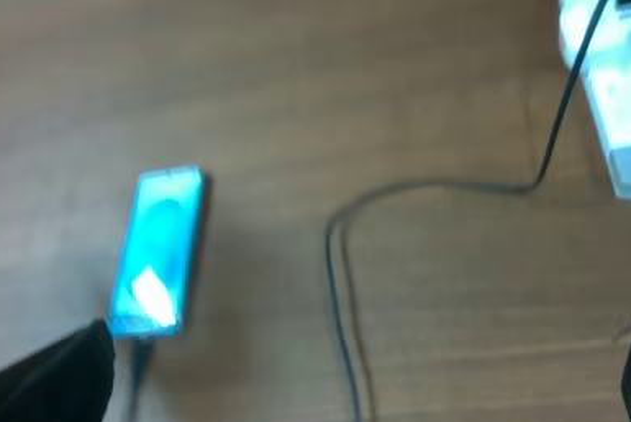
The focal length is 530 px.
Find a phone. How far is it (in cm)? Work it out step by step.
Location: (151, 291)
Edges: (143, 335), (172, 169)
Size in the image = √((172 − 143)² + (335 − 169)²) = 169 px
Physical size ≈ 14.9 cm
Depth = focal length × physical size / size in the image = 530 × 14.9 / 169 = 46.7 cm
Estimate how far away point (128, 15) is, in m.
0.642
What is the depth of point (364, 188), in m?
0.442
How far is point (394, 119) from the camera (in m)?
0.468
